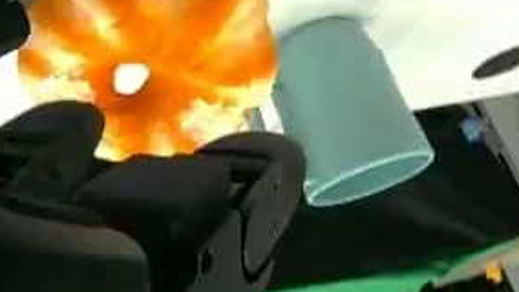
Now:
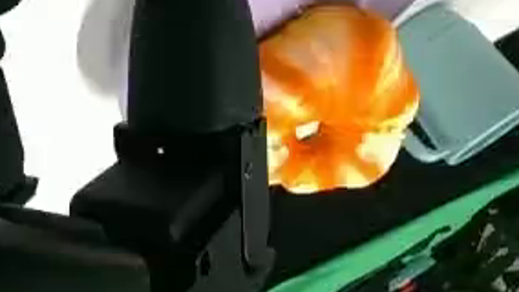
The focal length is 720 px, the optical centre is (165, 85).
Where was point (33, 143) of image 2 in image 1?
out of view
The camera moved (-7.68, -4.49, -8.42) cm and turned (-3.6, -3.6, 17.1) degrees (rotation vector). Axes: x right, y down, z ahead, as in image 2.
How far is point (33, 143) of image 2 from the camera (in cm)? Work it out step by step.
Match in image 1: out of view, so can't triangulate
Estimated depth ≈ 34.1 cm
